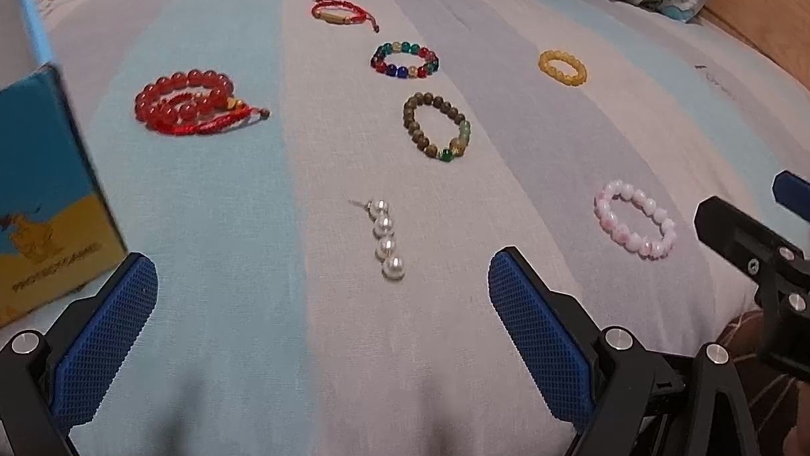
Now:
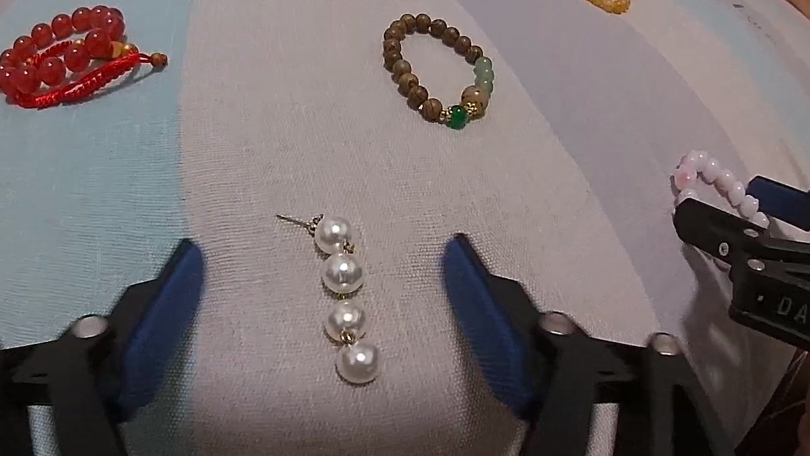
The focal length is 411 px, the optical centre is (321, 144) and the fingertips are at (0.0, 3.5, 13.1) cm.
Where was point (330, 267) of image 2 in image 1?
[378, 223]
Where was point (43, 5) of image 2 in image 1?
[161, 56]
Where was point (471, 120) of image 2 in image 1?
[454, 157]
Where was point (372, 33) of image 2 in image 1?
[396, 103]
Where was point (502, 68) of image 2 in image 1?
[477, 127]
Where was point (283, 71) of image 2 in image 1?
[343, 124]
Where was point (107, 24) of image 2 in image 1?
[221, 84]
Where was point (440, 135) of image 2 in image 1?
[435, 165]
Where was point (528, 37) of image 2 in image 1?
[498, 106]
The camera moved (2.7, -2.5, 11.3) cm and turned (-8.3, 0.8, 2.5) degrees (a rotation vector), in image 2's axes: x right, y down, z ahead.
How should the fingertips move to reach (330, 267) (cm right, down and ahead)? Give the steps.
In image 1: (378, 223)
Lens distortion: small
With the camera's turn undone = (378, 223) rotated by (8.3, -0.8, -2.5) degrees = (373, 160)
Shift in y = 160 - 267 = -107 px
Pixels from centre = 160 - 144 = 16 px
Depth = (focal length · move down - pixels from centre · move ahead) / shift = (411 · (-2.5) - 16 · 11.3) / (-107) = (-1027.5 - 180.8) / (-107) = -1208.3 / (-107) = 11.3 cm
Right of the camera = (x - centre x) · depth / focal length = (330 - 321) · 11.3 / 411 = 0.2 cm
Down from the camera = (y - centre y) · depth / focal length = (267 - 144) · 11.3 / 411 = 3.4 cm
Offset = (right, down, depth) - fingertips = (0.2, 3.4, 11.3) - (0.0, 3.5, 13.1) = (0.2, -0.1, -1.8) cm
If I closed now, would that point be between the fingertips? yes
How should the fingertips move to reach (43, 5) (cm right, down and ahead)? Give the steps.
In image 1: (161, 56)
Lens distortion: too large to triangulate
Estimated depth ≈ 22.6 cm
Right of the camera ≈ -19.5 cm
Down from the camera ≈ -9.7 cm
Offset = (right, down, depth) - fingertips = (-19.5, -9.7, 22.6) - (0.0, 3.5, 13.1) = (-19.5, -13.2, 9.5) cm
If I closed now, would that point be between the fingertips? no
